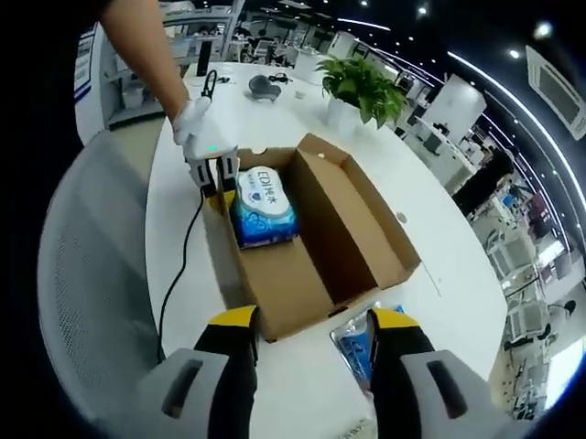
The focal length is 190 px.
Of the open brown cardboard shoe box at (x=316, y=242) and pixel (x=278, y=92), the more distant from the viewpoint is pixel (x=278, y=92).
Measured from the camera, the round white table at (x=302, y=110) is 0.707m away.
In camera coordinates, the shiny blue plastic pack at (x=352, y=344) has a depth of 0.232m.
Between the green potted plant at (x=367, y=87) and pixel (x=266, y=301), the greater distance from the camera belongs to the green potted plant at (x=367, y=87).
